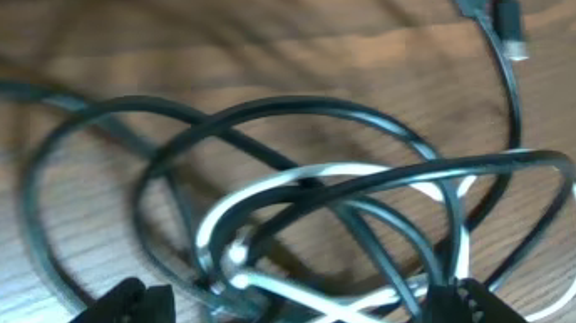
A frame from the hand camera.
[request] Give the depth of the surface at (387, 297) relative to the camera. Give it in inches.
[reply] The surface at (387, 297) sits about 8.8 in away.
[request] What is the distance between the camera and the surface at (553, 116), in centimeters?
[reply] 27.0 cm from the camera.
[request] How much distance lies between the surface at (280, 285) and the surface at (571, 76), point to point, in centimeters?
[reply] roughly 19.2 cm
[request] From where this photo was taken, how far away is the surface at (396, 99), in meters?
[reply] 0.228 m, roughly.
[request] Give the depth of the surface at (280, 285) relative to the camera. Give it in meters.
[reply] I'd say 0.189 m.
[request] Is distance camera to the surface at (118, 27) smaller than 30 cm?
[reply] Yes
